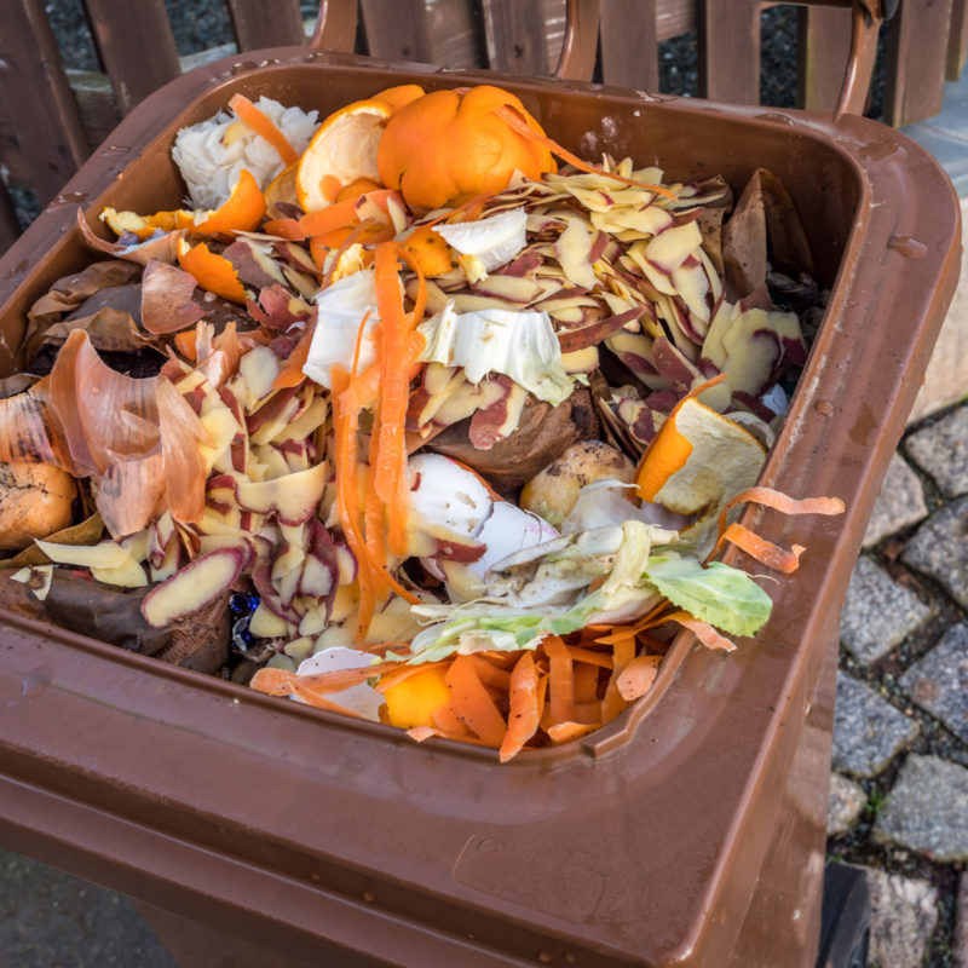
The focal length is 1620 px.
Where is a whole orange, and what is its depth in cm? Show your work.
Pixel: (457, 147)
Edge pixels: (376, 159), (543, 133)
Apparent size = sqrt((543 - 376)^2 + (159 - 133)^2) = 169 px
Actual size ≈ 8.4 cm
Depth = focal length * actual size / apparent size = 1620 * 8.4 / 169 = 80.5 cm
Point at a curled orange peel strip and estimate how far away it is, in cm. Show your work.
Pixel: (569, 155)
Edge pixels: (494, 111), (675, 196)
Apparent size = sqrt((675 - 494)^2 + (196 - 111)^2) = 200 px
Actual size ≈ 10.1 cm
Depth = focal length * actual size / apparent size = 1620 * 10.1 / 200 = 81.8 cm
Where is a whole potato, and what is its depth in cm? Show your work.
Pixel: (572, 478)
Edge pixels: (523, 507), (620, 450)
Apparent size = sqrt((620 - 523)^2 + (507 - 450)^2) = 113 px
Actual size ≈ 5.4 cm
Depth = focal length * actual size / apparent size = 1620 * 5.4 / 113 = 77.4 cm
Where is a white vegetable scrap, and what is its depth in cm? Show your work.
Pixel: (500, 349)
Edge pixels: (420, 324), (574, 381)
Apparent size = sqrt((574 - 420)^2 + (381 - 324)^2) = 164 px
Actual size ≈ 7.7 cm
Depth = focal length * actual size / apparent size = 1620 * 7.7 / 164 = 76.1 cm
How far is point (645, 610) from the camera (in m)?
0.666
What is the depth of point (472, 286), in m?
0.793
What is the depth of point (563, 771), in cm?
61.8
